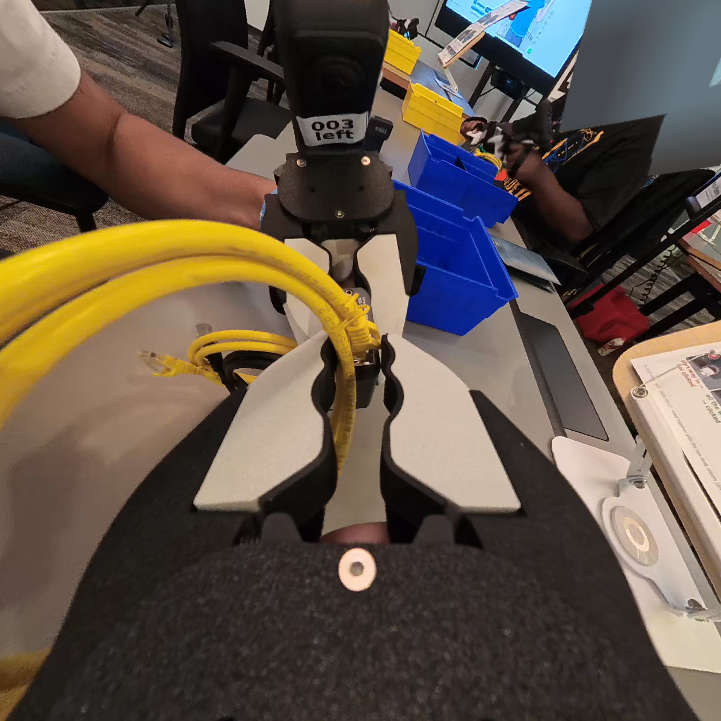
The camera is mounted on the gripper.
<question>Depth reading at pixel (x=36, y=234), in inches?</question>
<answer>42.7 inches</answer>
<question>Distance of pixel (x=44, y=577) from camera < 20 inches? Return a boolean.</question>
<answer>True</answer>
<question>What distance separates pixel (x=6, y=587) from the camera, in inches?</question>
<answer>6.8 inches</answer>
